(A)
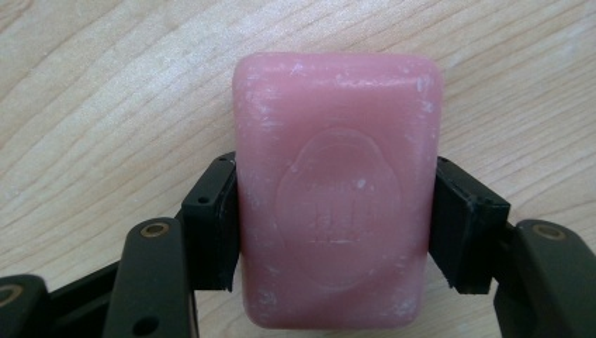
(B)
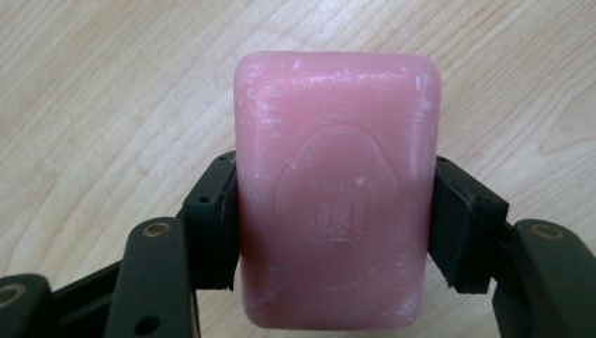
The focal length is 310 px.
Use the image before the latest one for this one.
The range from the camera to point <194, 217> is 6.9 cm.
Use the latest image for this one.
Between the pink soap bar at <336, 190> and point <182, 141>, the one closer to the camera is the pink soap bar at <336, 190>.
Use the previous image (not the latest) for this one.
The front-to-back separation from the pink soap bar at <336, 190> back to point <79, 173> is 3.6 cm.
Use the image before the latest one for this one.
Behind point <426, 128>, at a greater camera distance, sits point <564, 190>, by 3.8 cm.
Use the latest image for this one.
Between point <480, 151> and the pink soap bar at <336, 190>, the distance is 9.2 cm.
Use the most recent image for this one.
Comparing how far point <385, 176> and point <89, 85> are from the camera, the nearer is point <385, 176>.
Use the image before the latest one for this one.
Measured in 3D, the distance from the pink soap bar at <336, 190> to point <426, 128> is 2.5 cm.
